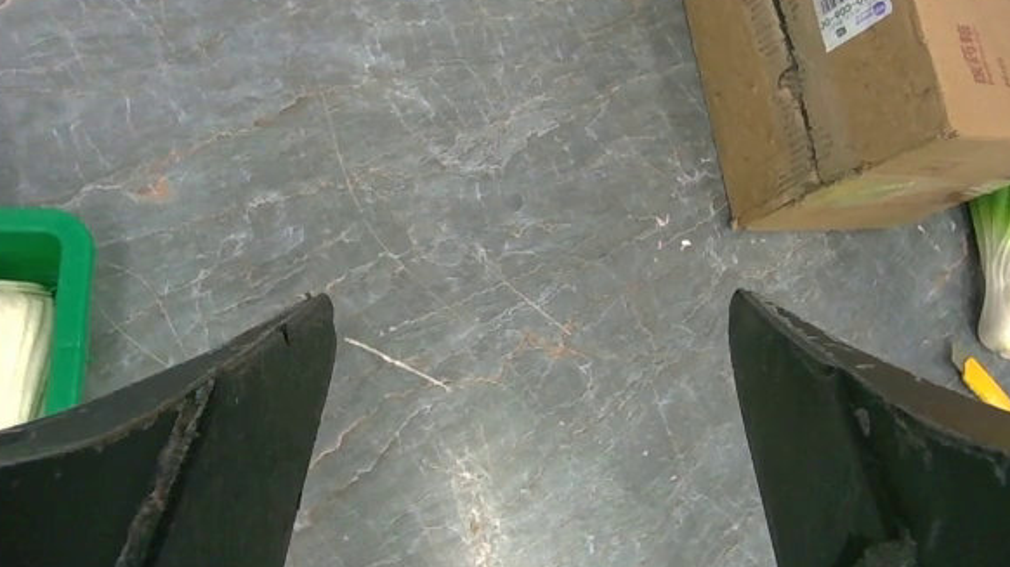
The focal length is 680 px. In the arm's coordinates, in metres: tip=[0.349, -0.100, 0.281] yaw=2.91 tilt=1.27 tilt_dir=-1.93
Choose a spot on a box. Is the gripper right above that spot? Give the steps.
Box: at (889, 40)
Where the gripper would land: (356, 423)
Error right in the image ≈ 0.269 m
Error up in the image ≈ 0.213 m
Image right, in the arm's axes = (cos(yaw), sin(yaw)) = (cos(2.91), sin(2.91)) = (-0.973, 0.230)
Image up, in the arm's axes = (-sin(yaw), cos(yaw)) = (-0.230, -0.973)
Move = error right · image right + error up · image up = 0.269 · (-0.973, 0.230) + 0.213 · (-0.230, -0.973) = (-0.311, -0.145) m
New position = tip + move = (0.349, -0.100) + (-0.311, -0.145) = (0.038, -0.245) m
Length of the move = √((-0.311)² + (-0.145)²) = 0.343 m
Lined up (within 0.02 m)? 0.343 ≥ 0.02, so no
